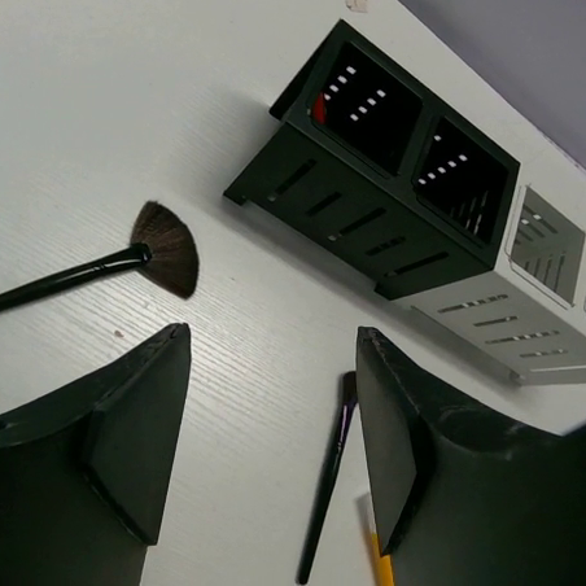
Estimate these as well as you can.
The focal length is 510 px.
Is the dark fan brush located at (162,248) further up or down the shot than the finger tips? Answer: up
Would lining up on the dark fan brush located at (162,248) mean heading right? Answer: no
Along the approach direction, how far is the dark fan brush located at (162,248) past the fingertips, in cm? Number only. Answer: 19.0
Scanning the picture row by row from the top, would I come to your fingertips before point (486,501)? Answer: yes
